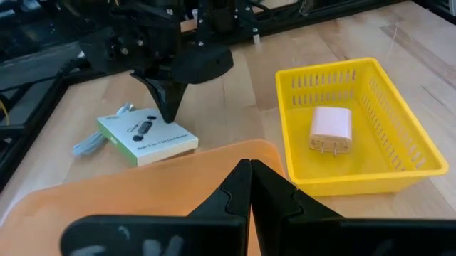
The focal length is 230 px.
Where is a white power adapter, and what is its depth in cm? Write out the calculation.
Location: (330, 139)
Edge pixels: (330, 107), (330, 151)
Size in pixels = 151 − 107 = 44 px
Actual size ≈ 5.0 cm
Depth = focal length × actual size / size in pixels = 230 × 5.0 / 44 = 26.1 cm
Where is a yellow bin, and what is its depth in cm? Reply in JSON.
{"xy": [395, 157], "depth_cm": 21.8}
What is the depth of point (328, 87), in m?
0.28
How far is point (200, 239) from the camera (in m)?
0.04
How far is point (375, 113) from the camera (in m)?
0.25
